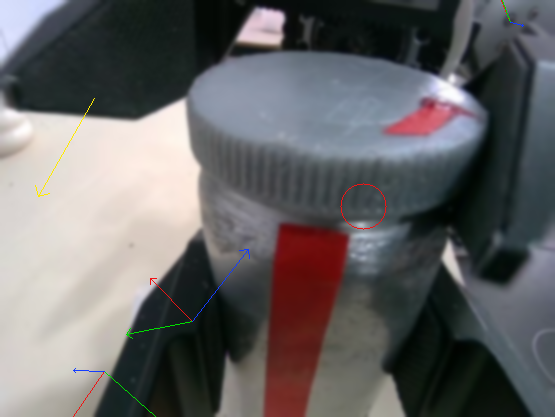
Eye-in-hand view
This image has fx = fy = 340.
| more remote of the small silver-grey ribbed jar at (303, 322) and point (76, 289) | point (76, 289) |
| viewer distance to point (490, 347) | 5.6 centimeters |
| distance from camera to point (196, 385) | 6.3 centimeters |
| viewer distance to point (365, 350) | 6.2 centimeters |
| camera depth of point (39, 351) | 19.7 centimeters |
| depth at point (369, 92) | 6.0 centimeters |
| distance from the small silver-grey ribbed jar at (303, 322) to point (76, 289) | 23.0 centimeters |
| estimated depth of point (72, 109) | 6.2 centimeters |
